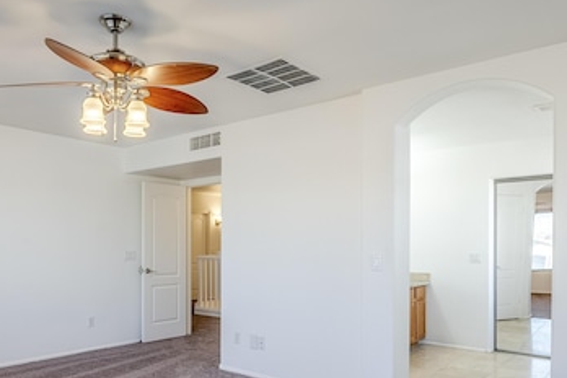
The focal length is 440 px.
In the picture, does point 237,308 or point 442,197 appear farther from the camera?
point 442,197

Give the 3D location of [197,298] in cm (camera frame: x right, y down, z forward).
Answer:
(-179, 228, 874)

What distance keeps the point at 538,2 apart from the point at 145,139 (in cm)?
404

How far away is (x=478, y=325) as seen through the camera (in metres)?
5.92

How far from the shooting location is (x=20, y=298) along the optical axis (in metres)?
4.45

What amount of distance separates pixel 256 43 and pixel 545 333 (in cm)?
643

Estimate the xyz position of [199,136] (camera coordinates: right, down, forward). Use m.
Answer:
(-1.00, -0.59, 5.12)

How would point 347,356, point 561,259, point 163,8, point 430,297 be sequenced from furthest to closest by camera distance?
point 430,297
point 347,356
point 561,259
point 163,8

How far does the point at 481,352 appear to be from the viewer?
227 inches

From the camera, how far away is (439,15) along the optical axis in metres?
2.83

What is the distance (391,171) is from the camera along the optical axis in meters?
3.74

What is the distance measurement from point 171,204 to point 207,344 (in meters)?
2.08

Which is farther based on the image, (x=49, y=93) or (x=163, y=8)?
(x=49, y=93)

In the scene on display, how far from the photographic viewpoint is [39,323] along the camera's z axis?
459cm

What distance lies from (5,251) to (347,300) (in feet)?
11.9

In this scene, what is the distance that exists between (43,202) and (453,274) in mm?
5308

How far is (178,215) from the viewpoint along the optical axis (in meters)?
6.42

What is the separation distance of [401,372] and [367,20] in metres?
2.66

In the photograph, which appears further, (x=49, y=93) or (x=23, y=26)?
(x=49, y=93)

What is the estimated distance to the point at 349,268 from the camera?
3.97m

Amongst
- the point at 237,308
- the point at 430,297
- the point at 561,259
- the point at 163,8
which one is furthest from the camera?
the point at 430,297

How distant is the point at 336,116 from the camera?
4183 millimetres

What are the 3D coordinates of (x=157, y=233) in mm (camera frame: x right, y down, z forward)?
(-1812, 644, 6039)
